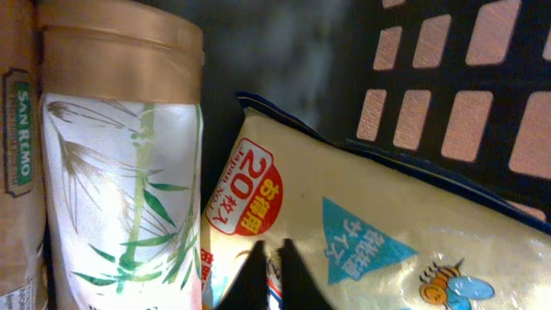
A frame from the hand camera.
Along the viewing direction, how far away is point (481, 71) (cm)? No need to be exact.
~10 centimetres.
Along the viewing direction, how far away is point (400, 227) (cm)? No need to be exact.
~9 centimetres.
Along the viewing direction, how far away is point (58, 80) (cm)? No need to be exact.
~8 centimetres.
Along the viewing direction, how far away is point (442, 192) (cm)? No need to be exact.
~9 centimetres.
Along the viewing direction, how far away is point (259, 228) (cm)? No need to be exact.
~11 centimetres.
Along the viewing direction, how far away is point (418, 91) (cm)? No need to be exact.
~12 centimetres.
